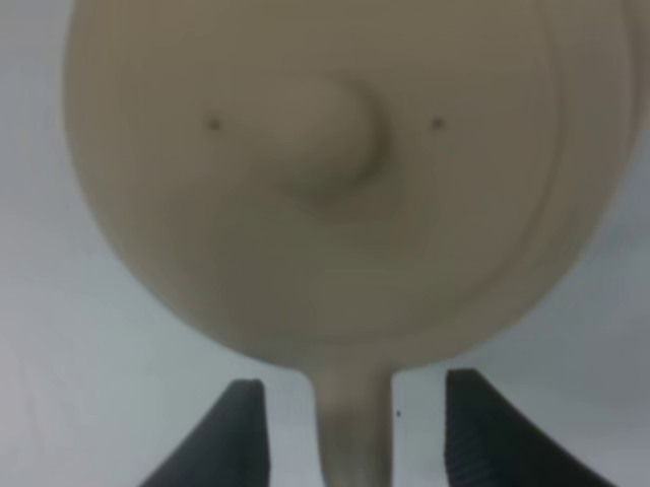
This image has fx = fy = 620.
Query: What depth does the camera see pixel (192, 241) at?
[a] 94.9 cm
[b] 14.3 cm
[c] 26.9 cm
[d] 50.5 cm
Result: b
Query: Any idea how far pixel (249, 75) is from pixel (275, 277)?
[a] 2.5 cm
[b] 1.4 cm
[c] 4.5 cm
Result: c
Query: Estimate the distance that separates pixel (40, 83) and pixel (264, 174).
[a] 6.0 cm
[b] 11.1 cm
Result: a
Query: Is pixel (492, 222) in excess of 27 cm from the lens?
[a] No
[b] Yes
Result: a
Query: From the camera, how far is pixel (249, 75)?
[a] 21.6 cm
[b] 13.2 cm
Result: b
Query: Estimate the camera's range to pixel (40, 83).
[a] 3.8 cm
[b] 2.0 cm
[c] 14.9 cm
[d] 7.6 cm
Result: c
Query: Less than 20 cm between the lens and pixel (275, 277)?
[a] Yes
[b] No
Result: a
